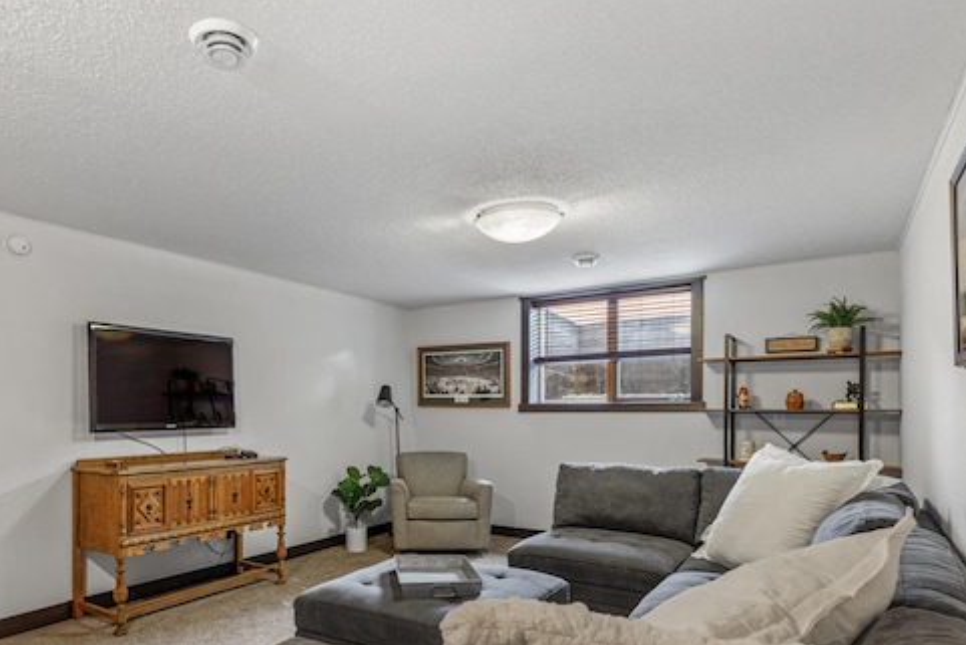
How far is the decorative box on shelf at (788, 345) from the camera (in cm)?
431.4
